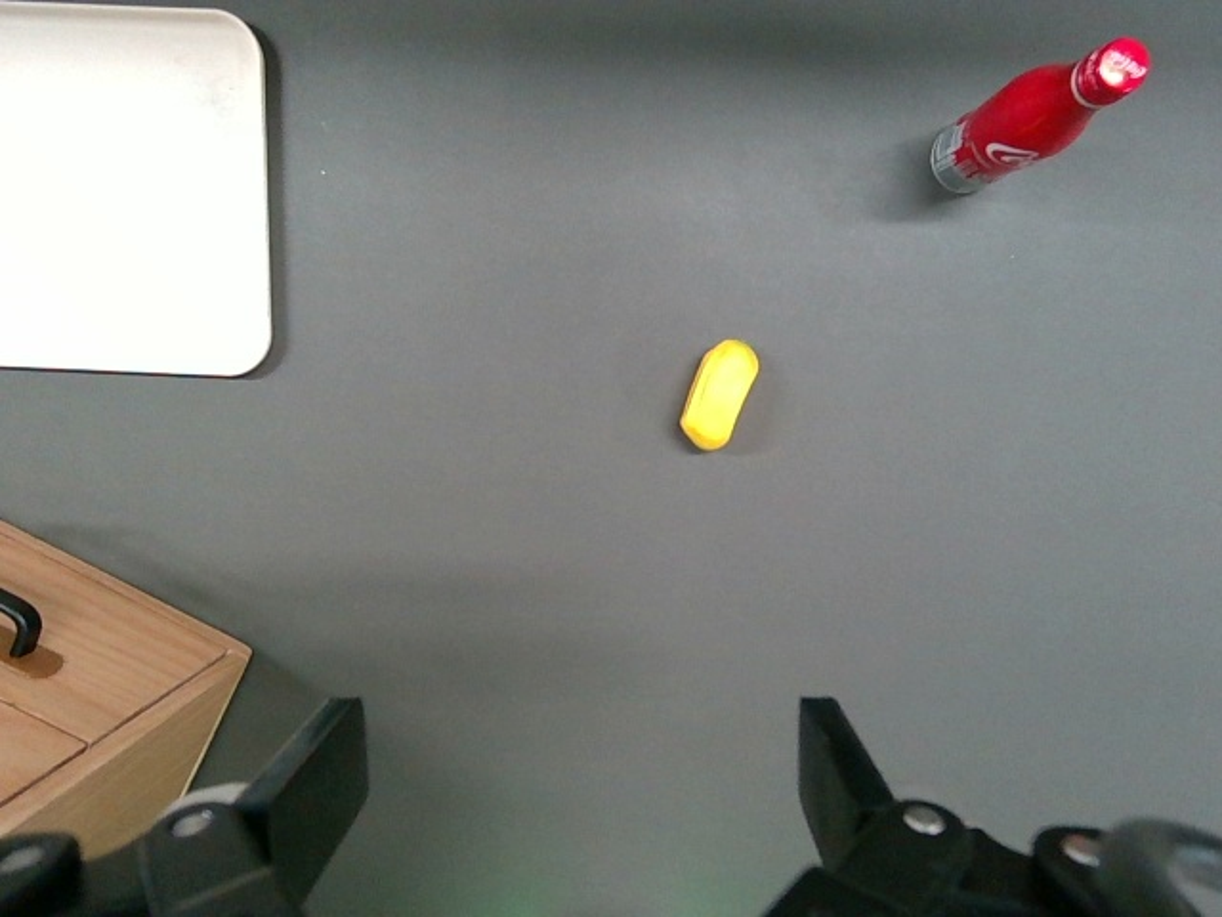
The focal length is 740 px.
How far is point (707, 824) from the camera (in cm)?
62.2
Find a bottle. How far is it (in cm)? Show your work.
Location: (1041, 109)
Opposite edges: (1016, 77), (1064, 148)
Size in pixels = √((1064 - 1016)² + (148 - 77)²) = 86 px
True size ≈ 5.1 cm
Distance = focal length × true size / size in pixels = 740 × 5.1 / 86 = 43.9 cm
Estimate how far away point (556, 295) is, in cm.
55.2
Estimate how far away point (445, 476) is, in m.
0.576
